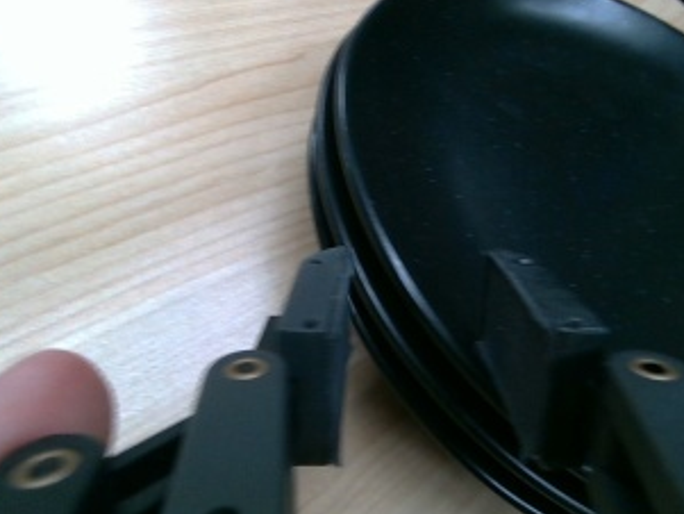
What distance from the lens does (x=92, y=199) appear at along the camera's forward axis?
150 millimetres

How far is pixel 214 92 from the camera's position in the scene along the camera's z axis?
18.4 centimetres

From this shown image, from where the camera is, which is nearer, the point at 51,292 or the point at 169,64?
the point at 51,292

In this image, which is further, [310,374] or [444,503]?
[444,503]

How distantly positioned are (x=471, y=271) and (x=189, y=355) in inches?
3.27

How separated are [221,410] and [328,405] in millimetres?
18

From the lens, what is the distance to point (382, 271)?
101mm

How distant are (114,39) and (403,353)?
163mm

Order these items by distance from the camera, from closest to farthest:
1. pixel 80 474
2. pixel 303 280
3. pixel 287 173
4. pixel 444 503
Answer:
pixel 80 474 → pixel 303 280 → pixel 444 503 → pixel 287 173

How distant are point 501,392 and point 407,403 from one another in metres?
0.02

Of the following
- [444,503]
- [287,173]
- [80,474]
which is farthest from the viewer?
[287,173]

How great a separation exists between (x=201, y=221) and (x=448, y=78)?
0.10m

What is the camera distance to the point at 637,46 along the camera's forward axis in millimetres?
209

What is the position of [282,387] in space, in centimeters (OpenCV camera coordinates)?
(-0.8, 1.7, 6.6)

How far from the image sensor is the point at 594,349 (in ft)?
0.23

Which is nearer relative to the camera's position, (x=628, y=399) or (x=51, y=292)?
(x=628, y=399)

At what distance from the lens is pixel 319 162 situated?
12.2 centimetres

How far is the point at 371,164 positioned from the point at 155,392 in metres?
0.08

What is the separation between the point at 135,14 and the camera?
0.19 m

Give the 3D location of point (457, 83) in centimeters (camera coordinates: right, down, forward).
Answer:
(4.4, -6.6, 18.6)

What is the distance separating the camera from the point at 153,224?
15.1 centimetres

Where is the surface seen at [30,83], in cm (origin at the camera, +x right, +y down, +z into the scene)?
(-9.9, -5.6, 16.5)

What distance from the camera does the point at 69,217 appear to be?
0.14 m
